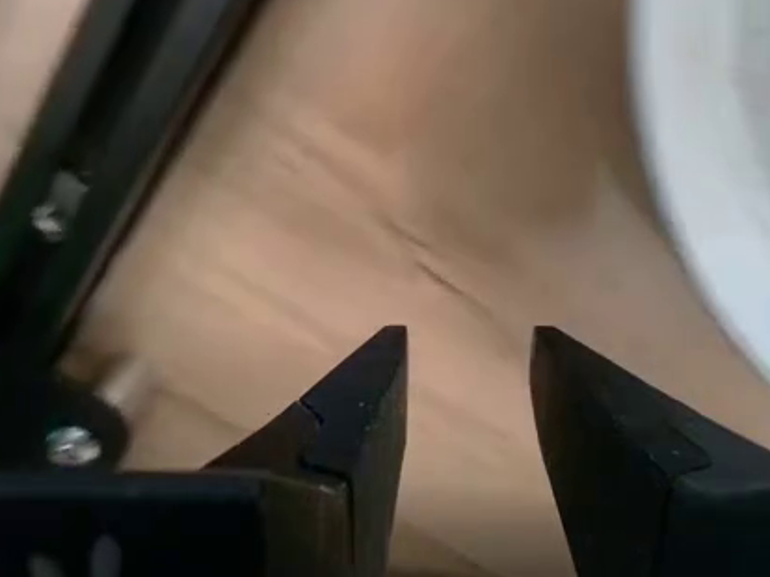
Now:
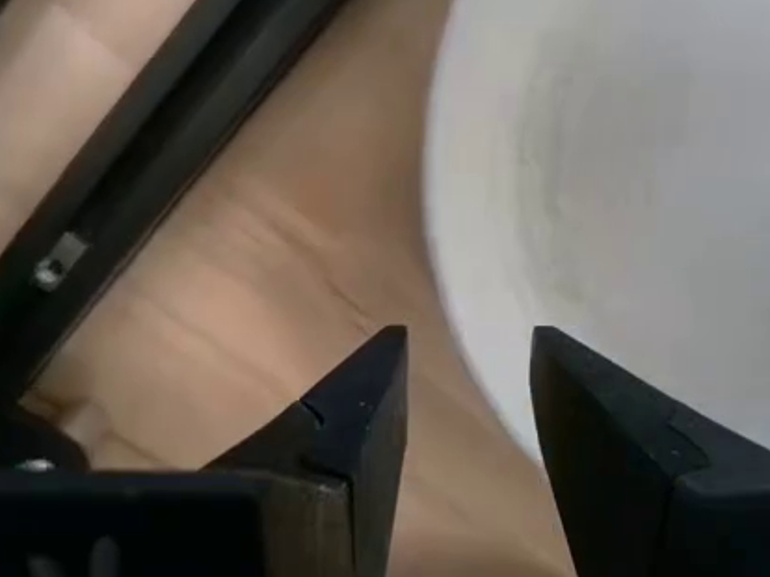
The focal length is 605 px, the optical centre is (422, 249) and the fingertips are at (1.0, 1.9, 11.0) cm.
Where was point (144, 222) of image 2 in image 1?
[145, 154]
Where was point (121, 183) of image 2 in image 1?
[112, 107]
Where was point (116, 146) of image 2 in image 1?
[96, 58]
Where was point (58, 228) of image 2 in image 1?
[48, 167]
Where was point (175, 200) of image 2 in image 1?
[181, 125]
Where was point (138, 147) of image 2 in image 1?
[125, 59]
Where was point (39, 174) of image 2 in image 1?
[20, 101]
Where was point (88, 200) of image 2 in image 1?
[75, 130]
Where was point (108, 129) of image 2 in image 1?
[82, 37]
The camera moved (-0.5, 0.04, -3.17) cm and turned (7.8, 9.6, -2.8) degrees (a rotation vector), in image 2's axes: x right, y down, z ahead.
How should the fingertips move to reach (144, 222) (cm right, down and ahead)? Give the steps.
Same point in image 1: (145, 154)
Lens distortion: small
With the camera's turn undone = (145, 154) rotated by (-7.8, -9.6, 2.8) degrees = (20, 215)
Parallax in x = 20 - 144 = -124 px
Pixels from centre = 20 - 422 = -402 px
Depth = (focal length * move right - pixels from centre * move ahead) / parallax = (605 * (-0.5) - (-402) * (-3.17)) / (-124) = (-302.5 - 1274.34) / (-124) = -1576.84 / (-124) = 12.7 cm
Right of the camera = (x - centre x) * depth / focal length = (144 - 422) * 12.7 / 605 = -5.8 cm
Down from the camera = (y - centre y) * depth / focal length = (222 - 249) * 12.7 / 605 = -0.6 cm
Offset = (right, down, depth) - fingertips = (-5.8, -0.6, 12.7) - (1.0, 1.9, 11.0) = (-6.8, -2.5, 1.7) cm
Is that point where the fingertips would close? no
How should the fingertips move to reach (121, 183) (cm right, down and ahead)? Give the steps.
Same point in image 1: (112, 107)
Lens distortion: small
With the camera's turn undone = (112, 107) rotated by (-7.8, -9.6, 2.8) degrees = (-13, 163)
Parallax in x = -13 - 121 = -134 px
Pixels from centre = -13 - 422 = -435 px
Depth = (focal length * move right - pixels from centre * move ahead) / parallax = (605 * (-0.5) - (-435) * (-3.17)) / (-134) = (-302.5 - 1378.95) / (-134) = -1681.45 / (-134) = 12.5 cm
Right of the camera = (x - centre x) * depth / focal length = (121 - 422) * 12.5 / 605 = -6.2 cm
Down from the camera = (y - centre y) * depth / focal length = (183 - 249) * 12.5 / 605 = -1.4 cm
Offset = (right, down, depth) - fingertips = (-6.2, -1.4, 12.5) - (1.0, 1.9, 11.0) = (-7.2, -3.3, 1.5) cm
Is that point where the fingertips would close? no
